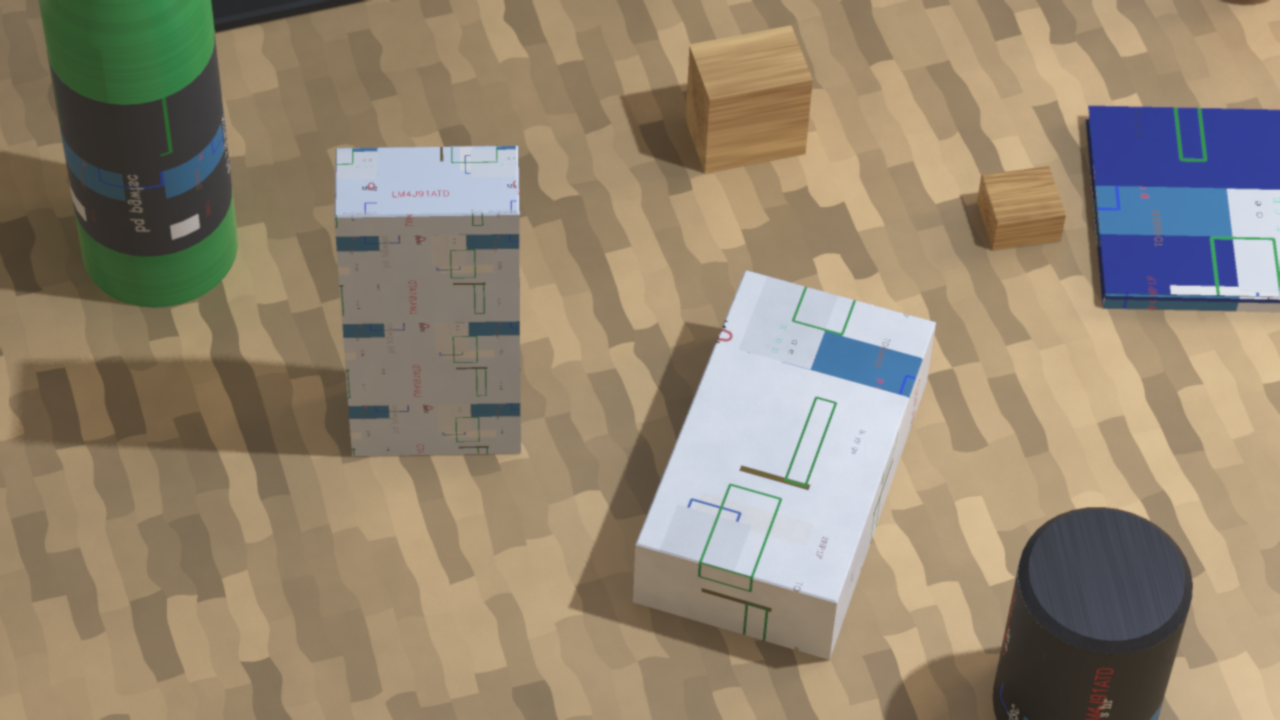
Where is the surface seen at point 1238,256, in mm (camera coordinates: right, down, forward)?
(293, -51, 1678)

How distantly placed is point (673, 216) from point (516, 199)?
0.780ft

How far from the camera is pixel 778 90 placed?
66.08 inches

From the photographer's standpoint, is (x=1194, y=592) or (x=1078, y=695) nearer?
(x=1078, y=695)

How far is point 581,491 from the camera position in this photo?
1.599 metres

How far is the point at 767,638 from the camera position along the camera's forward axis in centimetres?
155.0

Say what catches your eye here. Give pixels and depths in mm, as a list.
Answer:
- block [748,99]: 1678 mm

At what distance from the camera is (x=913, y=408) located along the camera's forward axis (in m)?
1.611

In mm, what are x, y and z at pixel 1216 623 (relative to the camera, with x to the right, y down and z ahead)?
(263, 120, 1565)

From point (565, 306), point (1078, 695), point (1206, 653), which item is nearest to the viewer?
point (1078, 695)

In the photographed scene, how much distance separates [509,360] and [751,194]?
21.1cm

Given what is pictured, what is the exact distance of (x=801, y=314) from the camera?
1.603m

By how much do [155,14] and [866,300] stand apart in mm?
383

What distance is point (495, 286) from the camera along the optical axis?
4.944 ft

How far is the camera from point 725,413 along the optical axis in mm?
1568

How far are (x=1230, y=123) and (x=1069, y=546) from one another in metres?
0.356

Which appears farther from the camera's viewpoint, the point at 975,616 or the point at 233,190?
the point at 233,190

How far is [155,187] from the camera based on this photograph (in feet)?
5.201
